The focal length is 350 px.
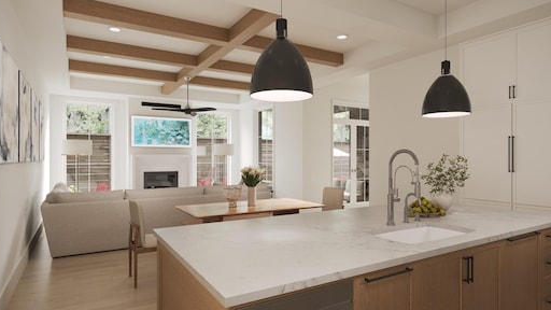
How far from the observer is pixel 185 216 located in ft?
15.8

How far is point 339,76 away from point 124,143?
16.0 ft

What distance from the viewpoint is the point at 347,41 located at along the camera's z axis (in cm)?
498

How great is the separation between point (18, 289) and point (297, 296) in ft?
10.4

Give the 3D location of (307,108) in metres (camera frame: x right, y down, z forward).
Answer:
(0.59, -0.87, 6.60)

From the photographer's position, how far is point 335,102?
22.9ft

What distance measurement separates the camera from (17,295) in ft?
10.1

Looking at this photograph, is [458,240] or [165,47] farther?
[165,47]

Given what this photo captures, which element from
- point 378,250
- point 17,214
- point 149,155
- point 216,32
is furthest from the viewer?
point 149,155

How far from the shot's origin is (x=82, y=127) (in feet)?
24.9

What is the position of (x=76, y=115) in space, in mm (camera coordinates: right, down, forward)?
(-4234, -836, 7574)

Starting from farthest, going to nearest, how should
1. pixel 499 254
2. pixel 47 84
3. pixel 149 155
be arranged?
pixel 149 155 > pixel 47 84 > pixel 499 254

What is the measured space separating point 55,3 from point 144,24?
888 mm

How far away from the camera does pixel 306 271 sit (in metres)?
1.30

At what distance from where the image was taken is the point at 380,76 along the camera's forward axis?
5.28 metres

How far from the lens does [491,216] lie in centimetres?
250

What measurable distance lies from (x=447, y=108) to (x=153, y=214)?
3757mm

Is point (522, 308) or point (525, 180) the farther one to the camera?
point (525, 180)

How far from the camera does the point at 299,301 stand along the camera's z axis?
4.25 ft

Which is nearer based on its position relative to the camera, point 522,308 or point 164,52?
point 522,308

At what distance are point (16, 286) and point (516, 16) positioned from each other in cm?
535

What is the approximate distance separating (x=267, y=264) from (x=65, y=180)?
7.38m

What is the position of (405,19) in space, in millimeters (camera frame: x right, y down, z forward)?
(1382, -1439, 3789)
